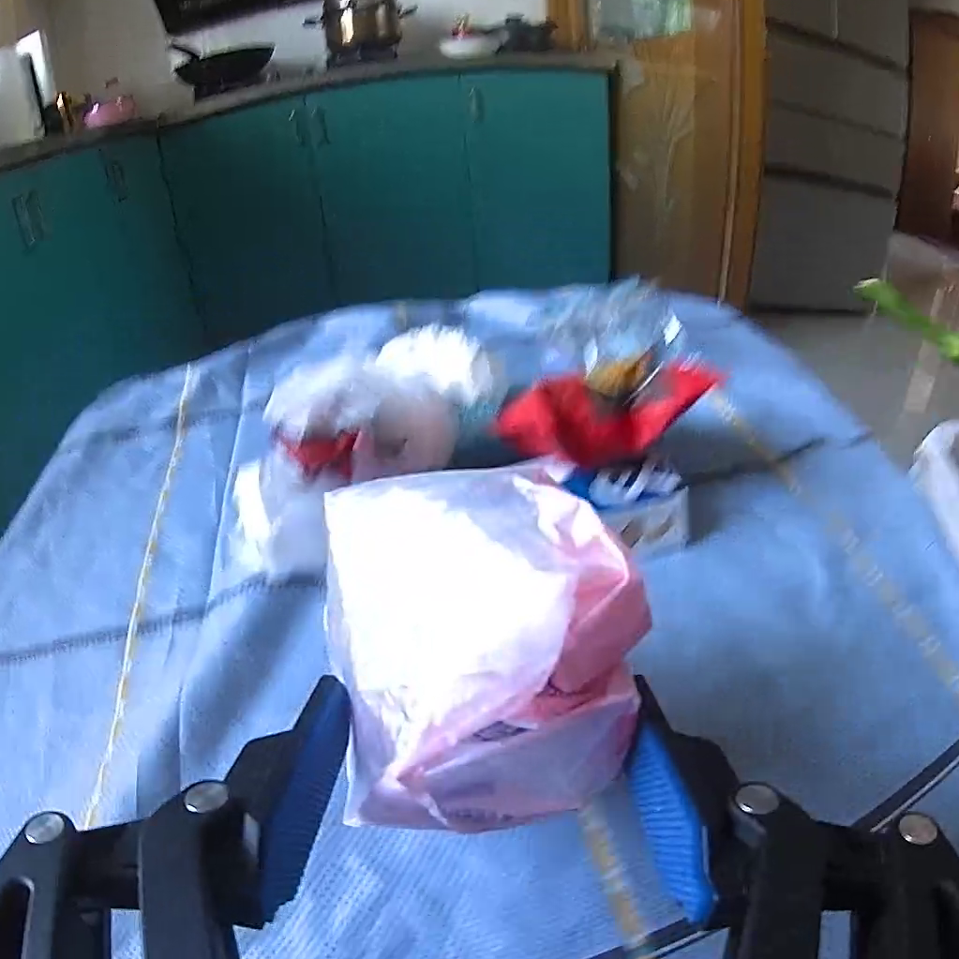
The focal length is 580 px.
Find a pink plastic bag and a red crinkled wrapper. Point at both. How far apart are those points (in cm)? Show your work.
Pink plastic bag: pixel (484, 606), depth ≈ 10.0 cm
Red crinkled wrapper: pixel (557, 416), depth ≈ 20.3 cm
Offset in the image plane ≈ 6.3 cm
Depth offset = 20.3 − 10.0 = 10.3 cm
Total distance = √(offset in the image plane² + depth offset²) = √(6.3² + 10.3²) = 12.1 cm
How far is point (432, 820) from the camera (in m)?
0.104
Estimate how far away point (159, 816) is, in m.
0.066
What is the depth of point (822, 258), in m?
1.496
